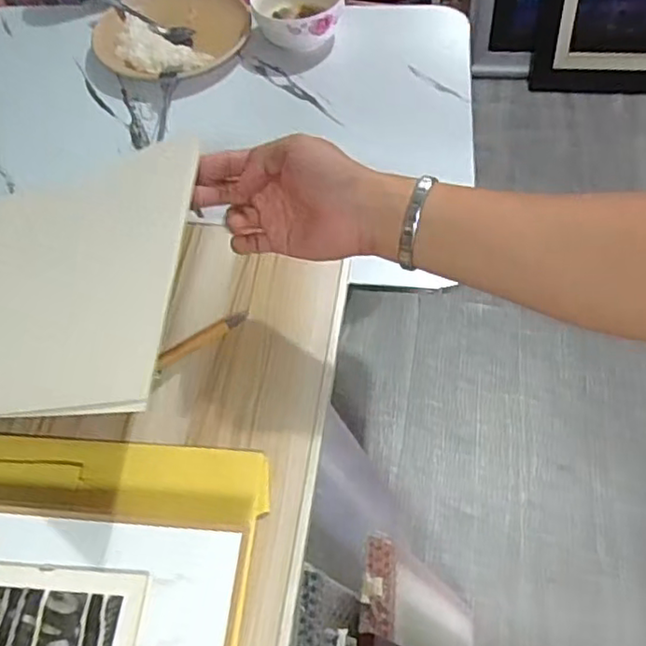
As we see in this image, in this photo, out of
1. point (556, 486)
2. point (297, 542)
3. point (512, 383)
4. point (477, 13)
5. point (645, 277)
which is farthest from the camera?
point (477, 13)

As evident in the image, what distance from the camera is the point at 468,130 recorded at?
0.827 meters

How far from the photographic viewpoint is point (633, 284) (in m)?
0.352

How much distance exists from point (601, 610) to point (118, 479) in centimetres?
94.8

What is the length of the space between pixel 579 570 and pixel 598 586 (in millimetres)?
38

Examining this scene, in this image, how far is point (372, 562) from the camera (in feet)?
2.317

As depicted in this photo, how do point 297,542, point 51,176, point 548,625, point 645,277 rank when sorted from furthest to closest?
1. point 548,625
2. point 51,176
3. point 297,542
4. point 645,277

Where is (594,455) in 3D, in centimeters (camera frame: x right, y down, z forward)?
(51.8, 25.2, 122.2)

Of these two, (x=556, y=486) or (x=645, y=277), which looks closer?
(x=645, y=277)

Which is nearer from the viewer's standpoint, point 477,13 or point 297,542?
point 297,542

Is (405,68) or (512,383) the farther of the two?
(512,383)

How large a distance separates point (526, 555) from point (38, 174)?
0.984m

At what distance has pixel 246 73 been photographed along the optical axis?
841 millimetres

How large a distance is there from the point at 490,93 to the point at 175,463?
1.575 metres

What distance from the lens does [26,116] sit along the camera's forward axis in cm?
83.6

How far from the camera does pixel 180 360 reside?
1.685 feet

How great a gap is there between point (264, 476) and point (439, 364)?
0.916 m

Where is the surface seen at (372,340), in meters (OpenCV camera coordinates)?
(0.105, 0.036, 1.347)

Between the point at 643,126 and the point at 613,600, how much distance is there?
129.1 centimetres

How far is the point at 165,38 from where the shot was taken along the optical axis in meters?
0.867

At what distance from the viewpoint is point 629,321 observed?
36.1cm

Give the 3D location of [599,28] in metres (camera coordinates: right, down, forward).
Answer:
(0.751, -0.799, 1.704)

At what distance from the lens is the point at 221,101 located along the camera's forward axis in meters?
0.826
